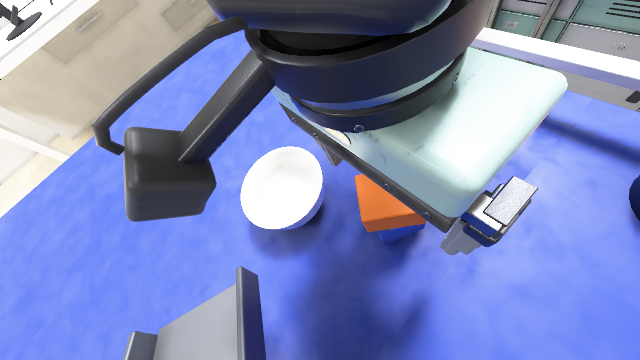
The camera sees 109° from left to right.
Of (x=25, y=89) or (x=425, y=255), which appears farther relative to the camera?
(x=25, y=89)

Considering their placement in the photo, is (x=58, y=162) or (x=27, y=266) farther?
(x=58, y=162)

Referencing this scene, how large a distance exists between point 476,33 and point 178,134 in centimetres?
9.0

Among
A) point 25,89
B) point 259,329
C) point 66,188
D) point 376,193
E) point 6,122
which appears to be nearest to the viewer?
point 259,329

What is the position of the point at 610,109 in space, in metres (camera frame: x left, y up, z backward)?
(-0.319, 0.077, -0.256)

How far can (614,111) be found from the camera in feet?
0.832

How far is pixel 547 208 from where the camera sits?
0.771 ft

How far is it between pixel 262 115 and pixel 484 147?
41.0 cm

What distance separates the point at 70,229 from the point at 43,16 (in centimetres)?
202.0

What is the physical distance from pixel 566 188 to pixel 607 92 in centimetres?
79.1

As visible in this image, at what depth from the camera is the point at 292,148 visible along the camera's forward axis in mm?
299

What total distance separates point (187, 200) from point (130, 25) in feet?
9.866

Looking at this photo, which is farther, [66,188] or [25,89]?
[25,89]

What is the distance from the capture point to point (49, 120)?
2.128 metres

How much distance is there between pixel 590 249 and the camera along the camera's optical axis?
212 millimetres

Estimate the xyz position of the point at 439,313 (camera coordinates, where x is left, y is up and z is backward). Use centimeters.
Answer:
(-11.6, -12.9, -22.6)

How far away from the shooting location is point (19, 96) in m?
1.934

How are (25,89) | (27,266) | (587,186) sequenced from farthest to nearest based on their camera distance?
(25,89) → (27,266) → (587,186)

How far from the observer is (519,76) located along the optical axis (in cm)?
6.8

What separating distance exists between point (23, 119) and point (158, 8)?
1.681 meters

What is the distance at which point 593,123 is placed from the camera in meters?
0.255

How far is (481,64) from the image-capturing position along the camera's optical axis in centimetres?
7.4

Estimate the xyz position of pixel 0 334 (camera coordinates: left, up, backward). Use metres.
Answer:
(0.543, -0.263, -0.396)
